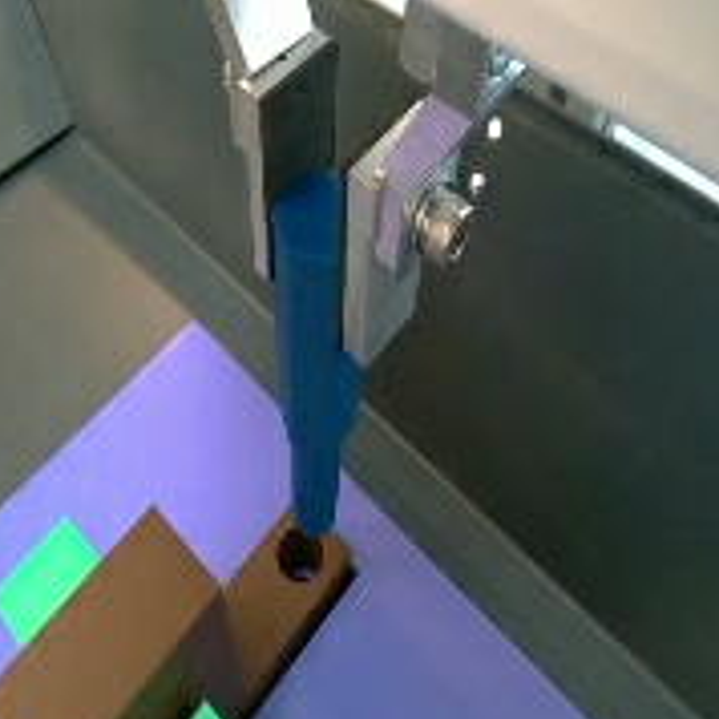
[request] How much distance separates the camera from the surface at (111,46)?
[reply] 41.3 centimeters
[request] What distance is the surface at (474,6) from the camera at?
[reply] 7.8 centimeters
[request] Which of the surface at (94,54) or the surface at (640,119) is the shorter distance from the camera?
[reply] the surface at (640,119)
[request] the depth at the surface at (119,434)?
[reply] 28.1 centimeters
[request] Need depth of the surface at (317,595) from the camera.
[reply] 24.0 centimeters
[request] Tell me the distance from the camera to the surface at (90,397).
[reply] 35.6 centimeters
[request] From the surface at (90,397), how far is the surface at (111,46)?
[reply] 18.2 centimeters
